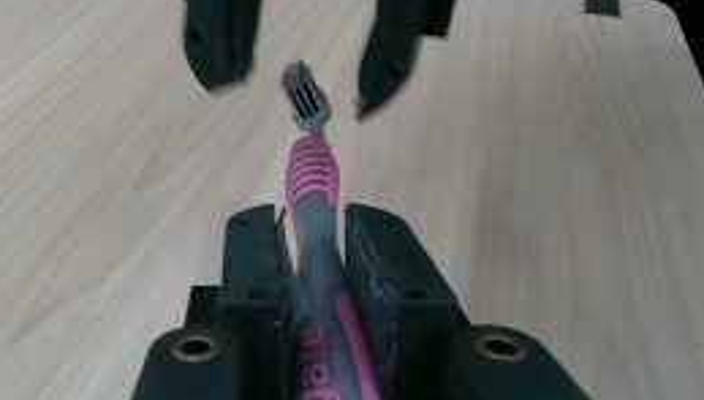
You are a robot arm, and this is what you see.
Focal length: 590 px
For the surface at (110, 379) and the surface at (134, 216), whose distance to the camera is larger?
the surface at (134, 216)
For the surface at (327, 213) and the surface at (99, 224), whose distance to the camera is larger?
the surface at (99, 224)
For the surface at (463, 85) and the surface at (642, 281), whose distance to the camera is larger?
the surface at (463, 85)
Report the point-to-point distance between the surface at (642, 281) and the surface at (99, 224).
21.3 cm
